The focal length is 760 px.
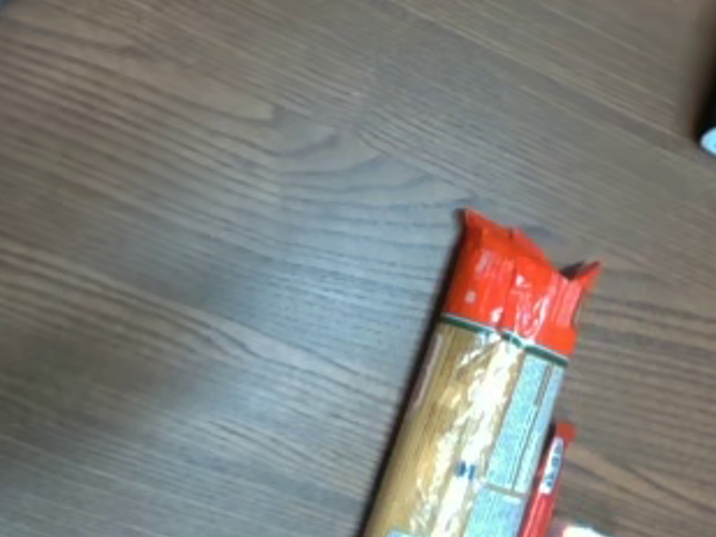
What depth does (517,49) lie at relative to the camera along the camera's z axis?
47.0 centimetres

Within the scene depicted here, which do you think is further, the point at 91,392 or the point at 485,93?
the point at 485,93

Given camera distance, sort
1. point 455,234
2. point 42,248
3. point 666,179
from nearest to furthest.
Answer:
point 42,248 → point 455,234 → point 666,179

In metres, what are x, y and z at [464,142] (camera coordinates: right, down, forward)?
(0.065, -0.077, 0.459)

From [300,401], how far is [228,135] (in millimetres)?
155

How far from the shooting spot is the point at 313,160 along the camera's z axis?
1.424 feet

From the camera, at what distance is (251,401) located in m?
0.421

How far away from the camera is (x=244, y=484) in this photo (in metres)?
0.418

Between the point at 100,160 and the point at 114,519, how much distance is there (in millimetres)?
191

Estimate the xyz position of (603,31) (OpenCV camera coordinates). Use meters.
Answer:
(0.161, -0.156, 0.487)

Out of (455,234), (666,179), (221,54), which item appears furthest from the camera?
(666,179)

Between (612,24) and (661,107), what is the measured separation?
64 mm

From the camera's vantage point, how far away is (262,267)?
425mm

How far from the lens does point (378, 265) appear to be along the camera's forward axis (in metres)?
0.442

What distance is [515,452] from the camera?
424 millimetres

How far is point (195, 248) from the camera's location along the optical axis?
415 millimetres

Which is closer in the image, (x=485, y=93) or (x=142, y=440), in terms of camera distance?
(x=142, y=440)

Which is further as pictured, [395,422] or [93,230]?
[395,422]

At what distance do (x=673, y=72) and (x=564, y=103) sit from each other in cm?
8.7

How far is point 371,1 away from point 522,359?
0.229 meters

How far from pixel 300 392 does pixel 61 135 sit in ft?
0.625

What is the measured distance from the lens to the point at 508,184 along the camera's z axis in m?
0.465

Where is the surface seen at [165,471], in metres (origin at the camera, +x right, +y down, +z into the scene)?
(-0.103, 0.109, 0.408)
